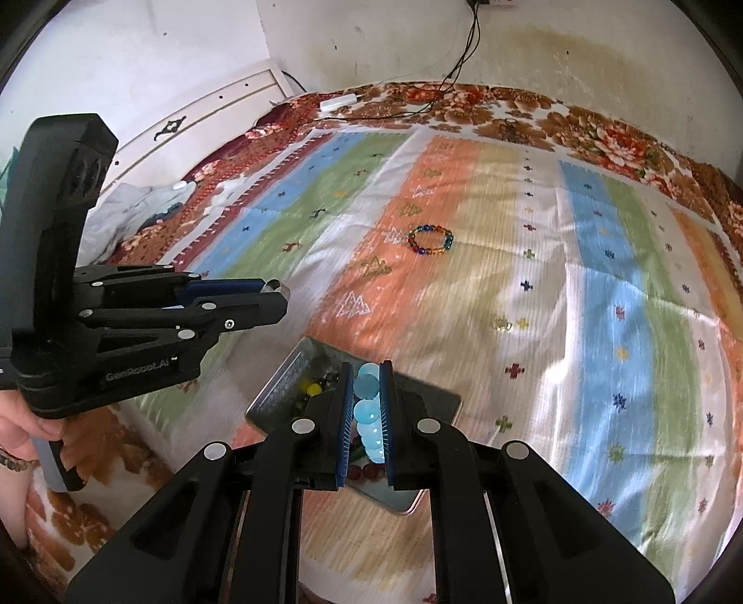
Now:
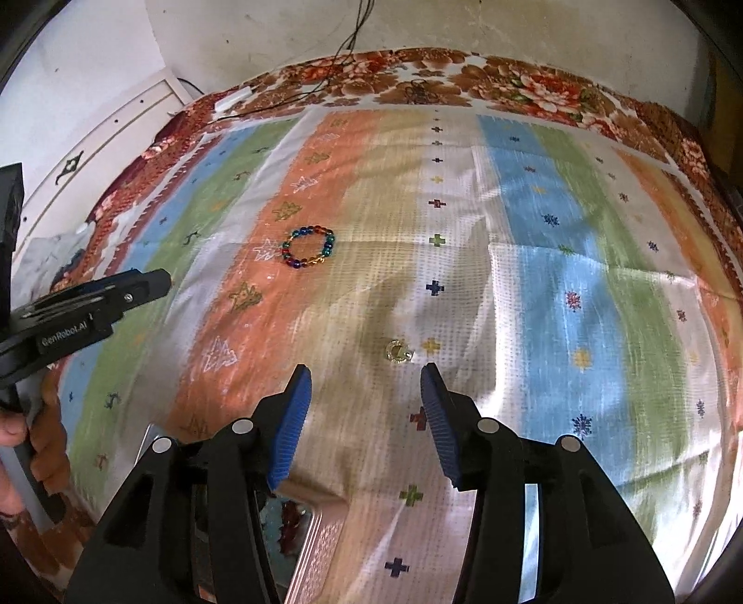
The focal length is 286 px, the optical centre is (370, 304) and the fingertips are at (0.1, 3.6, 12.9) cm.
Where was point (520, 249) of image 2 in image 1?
[586, 270]
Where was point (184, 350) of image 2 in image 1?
[316, 298]
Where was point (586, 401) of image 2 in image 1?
[623, 384]
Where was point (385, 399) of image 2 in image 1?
[488, 355]
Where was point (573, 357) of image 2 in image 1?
[616, 352]
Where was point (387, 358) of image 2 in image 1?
[492, 327]
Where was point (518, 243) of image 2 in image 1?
[585, 266]
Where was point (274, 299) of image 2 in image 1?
[402, 273]
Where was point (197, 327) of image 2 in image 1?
[329, 282]
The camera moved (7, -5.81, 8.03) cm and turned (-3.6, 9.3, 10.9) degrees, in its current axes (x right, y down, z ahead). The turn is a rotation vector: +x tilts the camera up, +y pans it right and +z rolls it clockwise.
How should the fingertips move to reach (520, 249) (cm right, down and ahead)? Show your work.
In image 1: (586, 270)
Lens distortion: too large to triangulate
Depth by eye: about 25.9 cm
Right of the camera: about 15.2 cm
Down from the camera: about -5.6 cm
From the fingertips = (right, down, depth) - fingertips = (15.2, -5.6, 25.9) - (0.1, 3.6, 12.9) = (15.1, -9.2, 13.0) cm
Between the fingers? no
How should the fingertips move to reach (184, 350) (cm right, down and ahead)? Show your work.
In image 1: (316, 298)
Lens distortion: too large to triangulate
Depth by eye: about 25.1 cm
Right of the camera: about -19.5 cm
Down from the camera: about 4.8 cm
From the fingertips = (right, down, depth) - fingertips = (-19.5, 4.8, 25.1) - (0.1, 3.6, 12.9) = (-19.6, 1.2, 12.2) cm
Between the fingers? no
